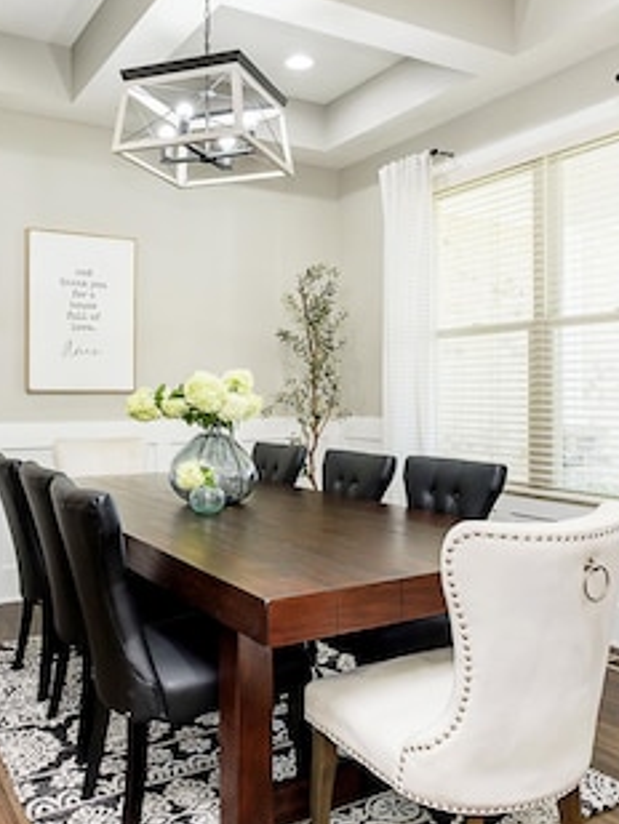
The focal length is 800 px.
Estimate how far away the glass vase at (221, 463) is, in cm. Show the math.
Endpoints: (168, 475), (257, 475)
True size ≈ 32.5 cm
Size in the image = 257 - 168 = 89 px
Depth = focal length × true size / size in the image = 800 × 32.5 / 89 = 292.1 cm
